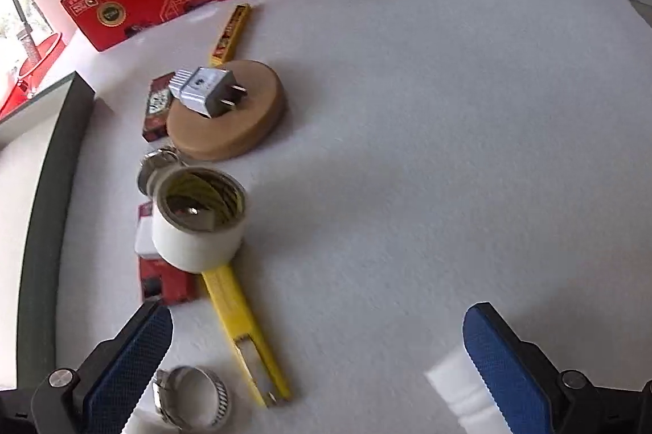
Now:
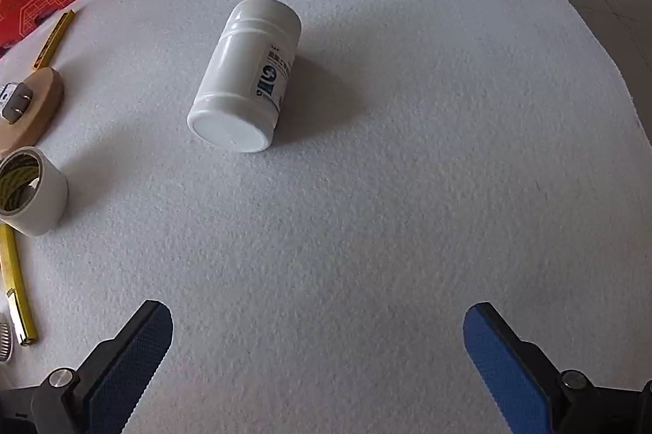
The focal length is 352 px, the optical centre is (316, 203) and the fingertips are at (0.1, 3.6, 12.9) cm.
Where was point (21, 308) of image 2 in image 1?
[268, 360]
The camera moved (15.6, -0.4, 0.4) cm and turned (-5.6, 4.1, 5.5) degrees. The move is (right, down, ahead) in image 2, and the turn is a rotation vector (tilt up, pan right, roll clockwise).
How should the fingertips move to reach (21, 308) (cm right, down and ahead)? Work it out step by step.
Same point in image 1: (268, 360)
Lens distortion: too large to triangulate
Estimated depth ≈ 15.3 cm
Right of the camera ≈ -18.2 cm
Down from the camera ≈ 6.5 cm
From the fingertips = (right, down, depth) - fingertips = (-18.2, 6.5, 15.3) - (0.1, 3.6, 12.9) = (-18.3, 2.9, 2.4) cm
Between the fingers? no
